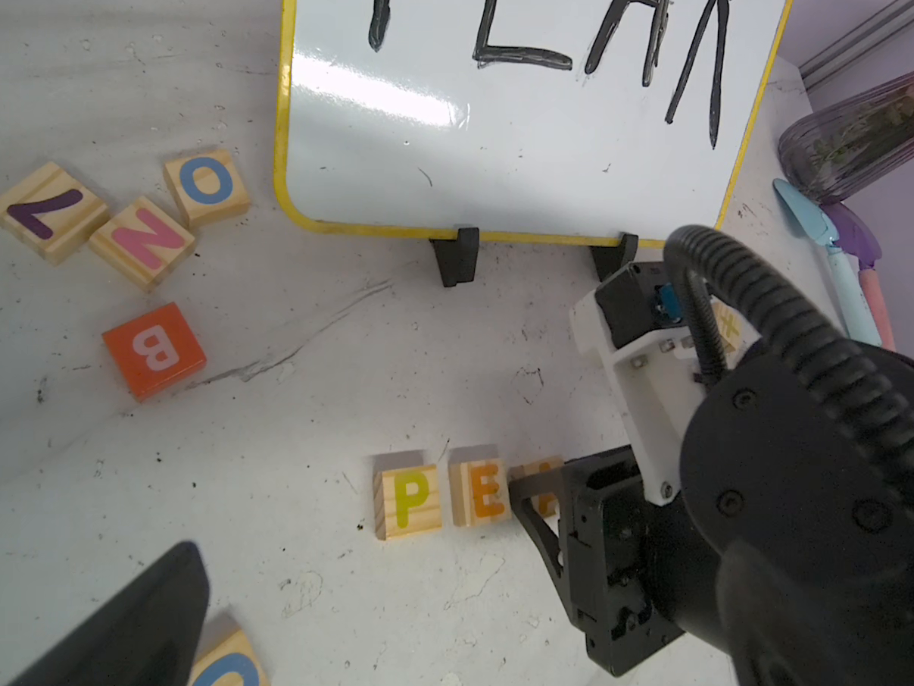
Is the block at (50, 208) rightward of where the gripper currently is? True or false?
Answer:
False
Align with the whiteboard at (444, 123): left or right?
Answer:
Left
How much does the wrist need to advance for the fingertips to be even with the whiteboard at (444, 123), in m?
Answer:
~0.226m
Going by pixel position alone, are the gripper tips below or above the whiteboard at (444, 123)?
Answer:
Below
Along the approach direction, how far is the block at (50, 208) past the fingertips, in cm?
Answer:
~14.4cm
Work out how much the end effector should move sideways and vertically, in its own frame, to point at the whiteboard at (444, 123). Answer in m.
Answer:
Left by 0.014m, up by 0.035m
